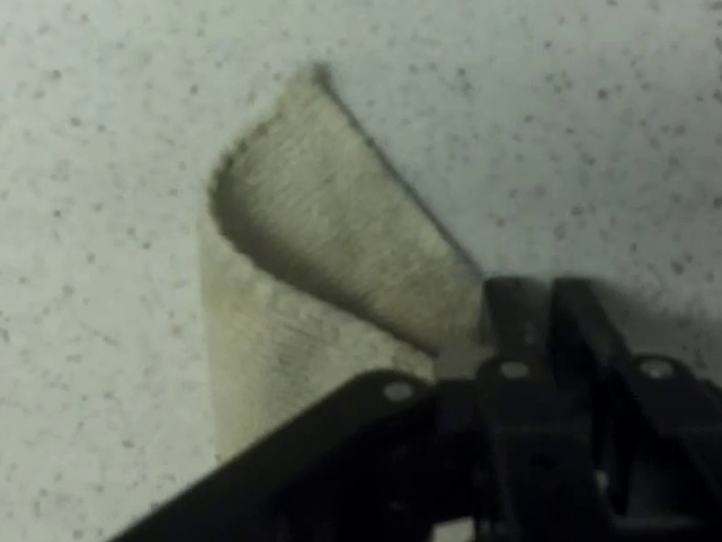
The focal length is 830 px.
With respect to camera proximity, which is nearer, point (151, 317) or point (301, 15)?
point (301, 15)

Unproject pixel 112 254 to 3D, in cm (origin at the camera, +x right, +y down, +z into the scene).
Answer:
(-5.3, -0.4, 17.7)

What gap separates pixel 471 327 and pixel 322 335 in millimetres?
31

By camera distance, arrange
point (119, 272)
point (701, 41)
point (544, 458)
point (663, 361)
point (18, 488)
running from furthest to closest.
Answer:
1. point (18, 488)
2. point (119, 272)
3. point (701, 41)
4. point (663, 361)
5. point (544, 458)

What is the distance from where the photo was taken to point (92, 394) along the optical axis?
7.46 inches

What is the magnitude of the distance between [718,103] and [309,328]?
91 mm

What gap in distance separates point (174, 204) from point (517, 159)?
0.233 ft

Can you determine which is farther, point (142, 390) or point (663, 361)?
point (142, 390)

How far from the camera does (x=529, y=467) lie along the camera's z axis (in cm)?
9.8

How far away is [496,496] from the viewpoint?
0.09 m

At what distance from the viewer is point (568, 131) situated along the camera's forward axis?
0.522 ft

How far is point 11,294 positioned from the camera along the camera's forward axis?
18.2 cm

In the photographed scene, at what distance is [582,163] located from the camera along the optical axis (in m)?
0.16

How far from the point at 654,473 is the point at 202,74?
0.11 m

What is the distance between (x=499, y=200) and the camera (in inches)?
6.50

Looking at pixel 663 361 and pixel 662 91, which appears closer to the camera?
pixel 663 361

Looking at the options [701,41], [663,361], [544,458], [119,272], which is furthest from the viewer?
[119,272]

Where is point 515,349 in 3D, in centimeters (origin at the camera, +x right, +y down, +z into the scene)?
(2.5, 1.3, 13.6)

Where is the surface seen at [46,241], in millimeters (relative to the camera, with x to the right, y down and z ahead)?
(-67, -6, 177)

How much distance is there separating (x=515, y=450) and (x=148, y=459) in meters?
0.12

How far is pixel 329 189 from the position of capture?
0.17 m

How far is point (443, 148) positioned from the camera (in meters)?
0.16

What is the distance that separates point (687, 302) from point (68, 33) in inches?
5.35
